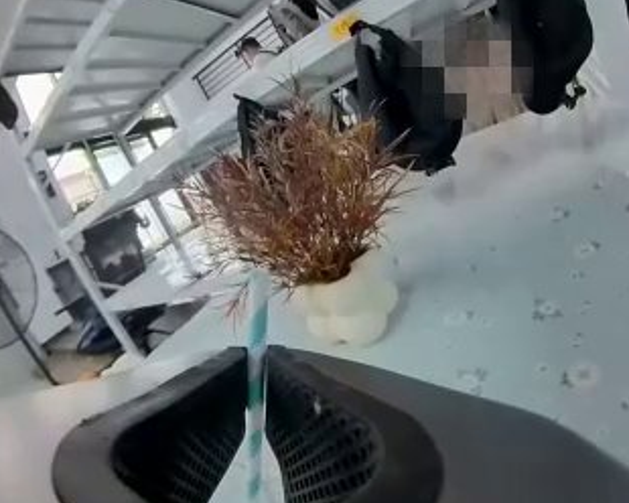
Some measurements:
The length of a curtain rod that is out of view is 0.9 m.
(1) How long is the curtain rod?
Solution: The curtain rod is 0.9 m long.
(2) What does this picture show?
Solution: A dark gripper holds a striped straw over a table with a patterned cover, near a pale, lumpy vase of reddish-brown foliage, with metal shelving and windows behind.
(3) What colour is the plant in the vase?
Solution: Reddish brown
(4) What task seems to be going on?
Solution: Moving a straw with a gripper
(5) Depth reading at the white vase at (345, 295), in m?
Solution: 0.301
